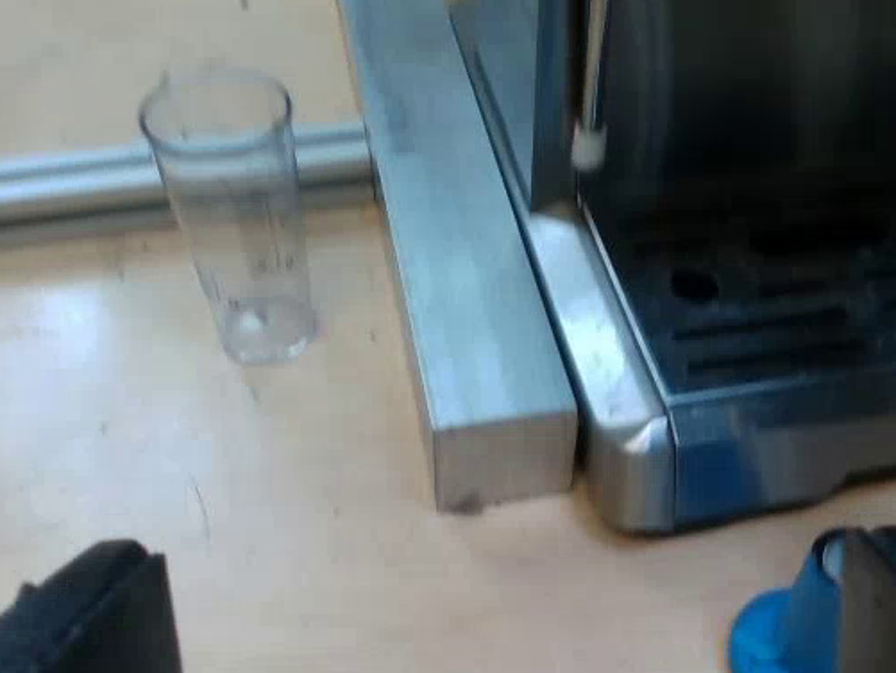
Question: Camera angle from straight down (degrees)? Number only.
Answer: 44

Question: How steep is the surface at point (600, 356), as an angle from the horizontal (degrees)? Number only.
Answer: 7

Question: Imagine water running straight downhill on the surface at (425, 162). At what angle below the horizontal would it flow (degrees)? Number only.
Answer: 1

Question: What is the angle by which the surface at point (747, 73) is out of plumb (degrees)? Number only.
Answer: 0

